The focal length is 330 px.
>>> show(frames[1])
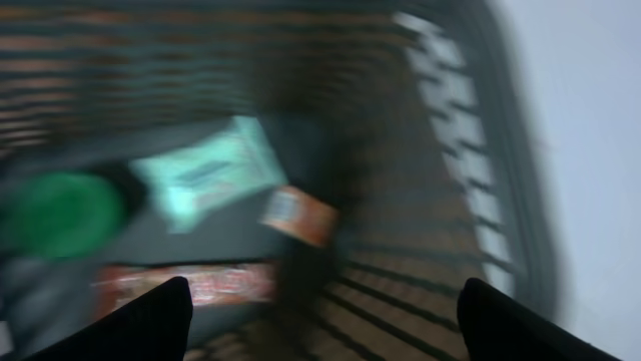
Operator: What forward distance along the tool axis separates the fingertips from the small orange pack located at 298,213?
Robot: ~10.8 inches.
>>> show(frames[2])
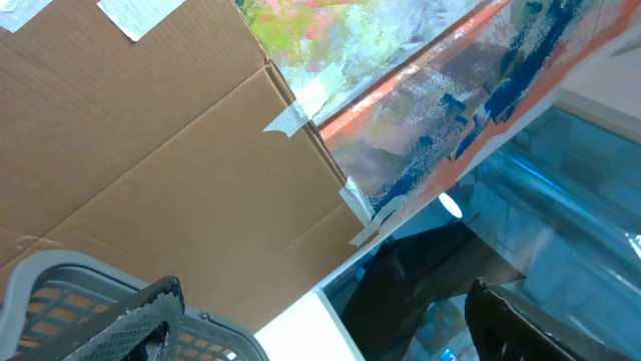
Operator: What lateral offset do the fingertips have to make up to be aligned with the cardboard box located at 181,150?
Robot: Left by 8.3 inches.
